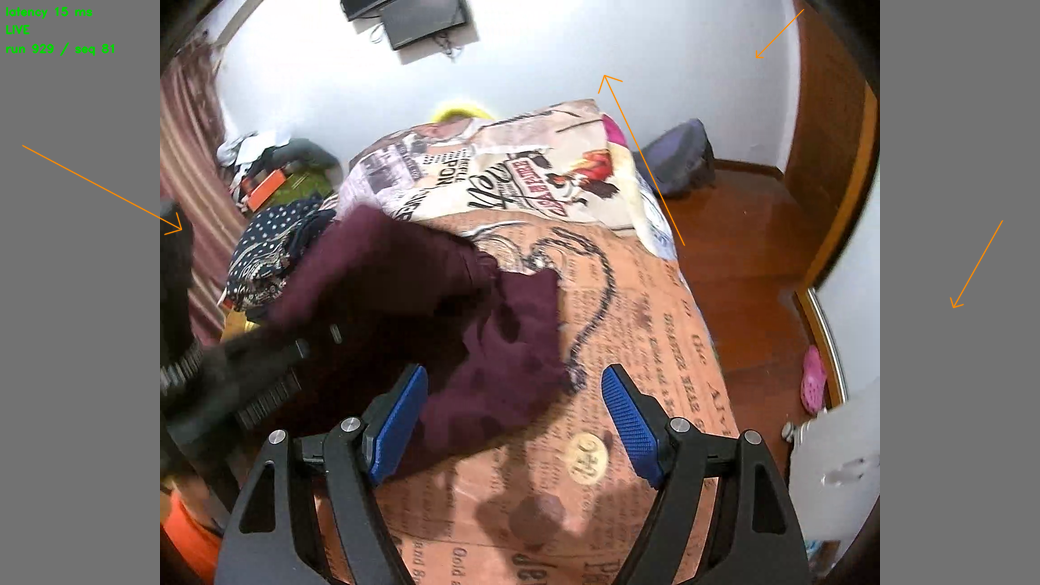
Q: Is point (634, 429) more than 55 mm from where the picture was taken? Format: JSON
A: {"value": true}
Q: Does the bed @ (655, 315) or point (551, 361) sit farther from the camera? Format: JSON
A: {"value": "bed @ (655, 315)"}
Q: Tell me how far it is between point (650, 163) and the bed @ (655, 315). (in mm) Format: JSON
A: {"value_mm": 1185}
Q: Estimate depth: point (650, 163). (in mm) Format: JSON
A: {"value_mm": 1085}
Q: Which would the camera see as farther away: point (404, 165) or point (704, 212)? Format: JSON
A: {"value": "point (704, 212)"}
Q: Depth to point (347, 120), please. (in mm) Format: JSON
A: {"value_mm": 1149}
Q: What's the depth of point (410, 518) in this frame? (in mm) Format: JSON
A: {"value_mm": 138}
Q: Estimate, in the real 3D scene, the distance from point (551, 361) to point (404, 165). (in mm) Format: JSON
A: {"value_mm": 657}
